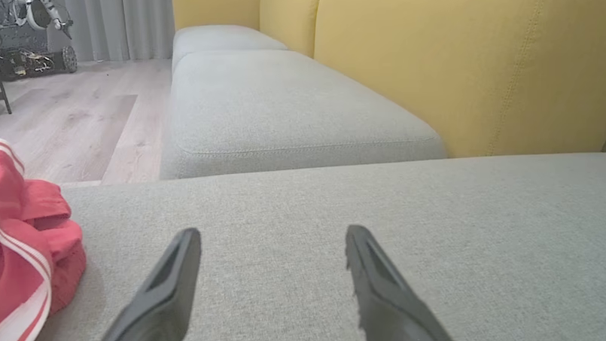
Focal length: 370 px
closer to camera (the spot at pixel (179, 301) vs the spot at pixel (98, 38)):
The spot at pixel (179, 301).
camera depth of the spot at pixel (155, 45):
3508mm.
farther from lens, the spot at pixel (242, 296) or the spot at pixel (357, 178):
The spot at pixel (357, 178).
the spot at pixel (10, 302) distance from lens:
197mm.
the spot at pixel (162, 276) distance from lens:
84mm.
